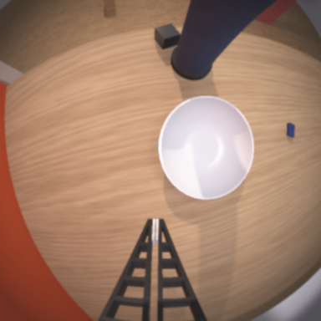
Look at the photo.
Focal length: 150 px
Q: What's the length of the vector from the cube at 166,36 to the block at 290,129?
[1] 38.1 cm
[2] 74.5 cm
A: [1]
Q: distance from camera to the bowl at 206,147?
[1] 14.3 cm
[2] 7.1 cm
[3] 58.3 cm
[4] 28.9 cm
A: [4]
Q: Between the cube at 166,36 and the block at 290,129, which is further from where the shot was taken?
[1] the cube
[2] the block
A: [2]
